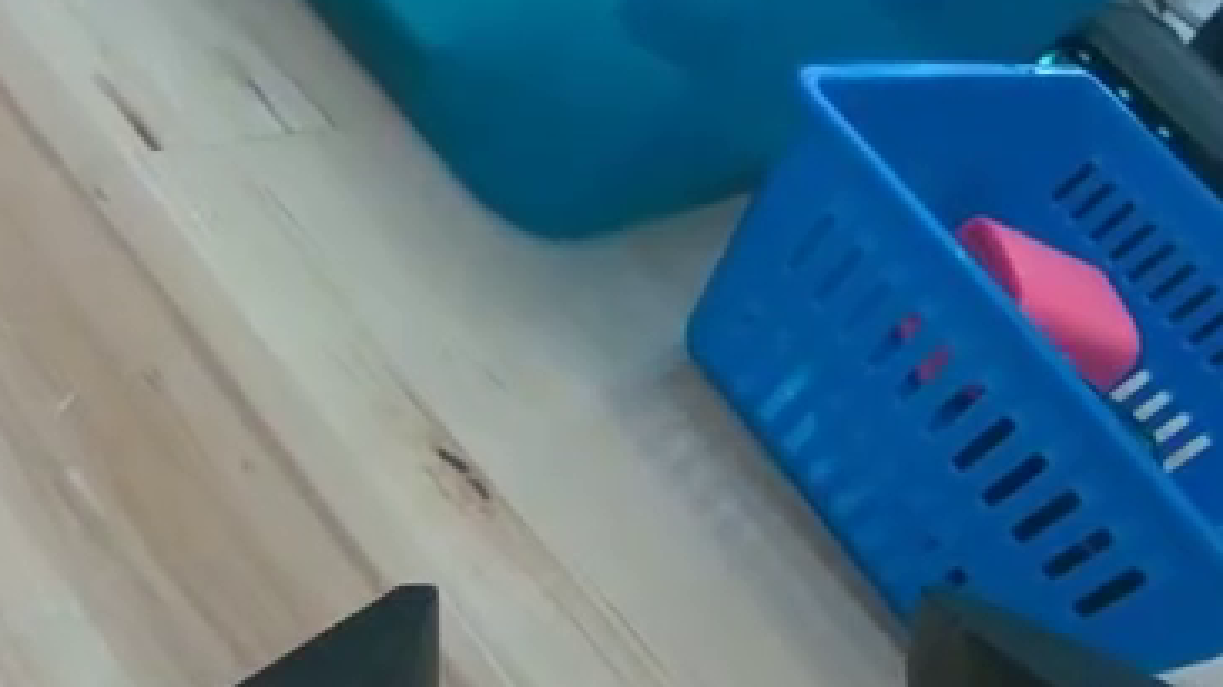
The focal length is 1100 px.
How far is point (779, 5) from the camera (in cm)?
17.5
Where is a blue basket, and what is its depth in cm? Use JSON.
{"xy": [1164, 521], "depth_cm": 15.0}
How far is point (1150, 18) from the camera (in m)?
2.51
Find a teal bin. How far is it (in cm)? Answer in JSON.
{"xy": [584, 35], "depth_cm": 17.8}
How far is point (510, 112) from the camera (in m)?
0.20
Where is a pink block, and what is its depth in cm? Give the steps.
Location: (1067, 296)
Endpoints: (996, 221), (1134, 368)
Size in pixels = sqrt((1134 - 996)^2 + (368 - 221)^2) = 202 px
Real size: about 4.5 cm
Depth = focal length * real size / size in pixels = 1100 * 4.5 / 202 = 24.5 cm
